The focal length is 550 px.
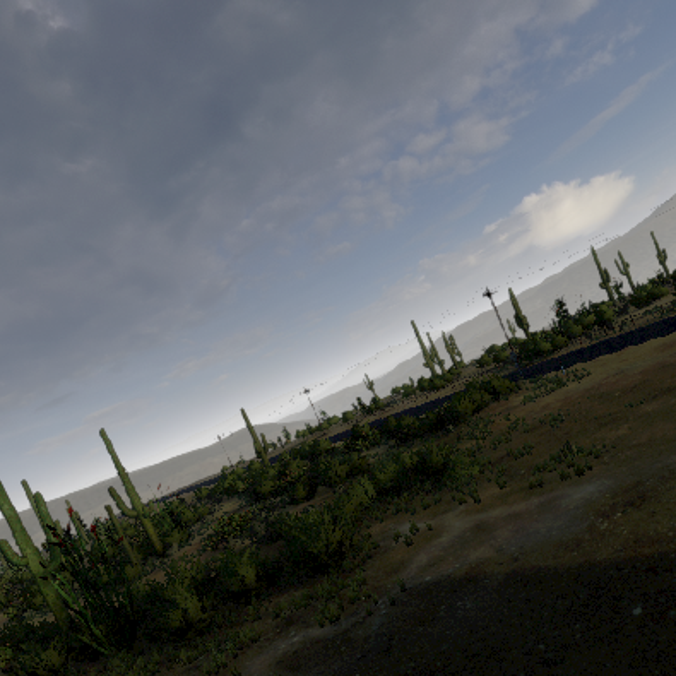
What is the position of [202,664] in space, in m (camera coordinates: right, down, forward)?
(-3.70, 8.90, 14.14)

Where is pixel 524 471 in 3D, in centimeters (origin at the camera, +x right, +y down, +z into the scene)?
(650, 468, 1816)

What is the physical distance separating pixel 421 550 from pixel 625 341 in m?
27.4

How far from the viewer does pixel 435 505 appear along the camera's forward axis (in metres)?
19.2

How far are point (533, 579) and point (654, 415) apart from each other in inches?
400

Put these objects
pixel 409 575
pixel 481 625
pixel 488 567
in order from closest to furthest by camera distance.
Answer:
pixel 481 625, pixel 488 567, pixel 409 575

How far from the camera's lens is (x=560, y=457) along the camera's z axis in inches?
678

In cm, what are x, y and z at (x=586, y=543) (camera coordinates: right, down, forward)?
(519, 431, 1058)

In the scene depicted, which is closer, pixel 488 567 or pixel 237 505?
pixel 488 567

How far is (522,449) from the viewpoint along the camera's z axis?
69.2 ft

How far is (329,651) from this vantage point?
11332mm

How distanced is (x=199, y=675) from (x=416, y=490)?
1113cm

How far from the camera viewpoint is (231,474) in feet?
244

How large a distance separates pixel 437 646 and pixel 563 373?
27036mm

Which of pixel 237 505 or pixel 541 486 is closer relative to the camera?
pixel 541 486

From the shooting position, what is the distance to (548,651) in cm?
757

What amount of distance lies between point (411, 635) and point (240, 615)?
8.88 metres

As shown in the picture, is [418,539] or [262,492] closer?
[418,539]

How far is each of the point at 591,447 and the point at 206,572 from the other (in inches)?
601

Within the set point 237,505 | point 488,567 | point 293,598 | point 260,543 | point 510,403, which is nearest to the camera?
point 488,567

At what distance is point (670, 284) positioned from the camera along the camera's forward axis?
72.3 metres

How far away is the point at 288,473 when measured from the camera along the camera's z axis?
4525 centimetres

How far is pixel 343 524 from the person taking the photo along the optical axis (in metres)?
17.3
